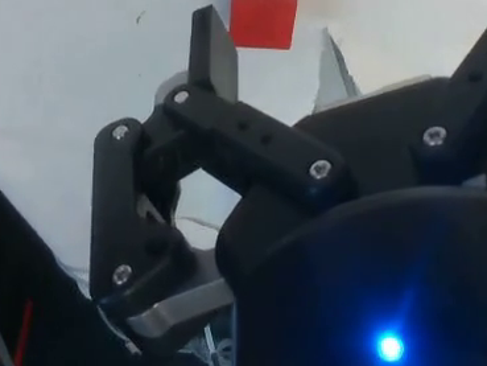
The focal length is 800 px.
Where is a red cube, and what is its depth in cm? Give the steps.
Location: (264, 1)
Edges: (232, 1), (296, 6)
Apparent size = √((296 − 232)² + (6 − 1)²) = 64 px
Actual size ≈ 4.8 cm
Distance from the camera = focal length × actual size ÷ apparent size = 800 × 4.8 ÷ 64 = 60.0 cm
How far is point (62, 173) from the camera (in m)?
0.82
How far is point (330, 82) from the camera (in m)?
0.71
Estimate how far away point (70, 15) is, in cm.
66.6
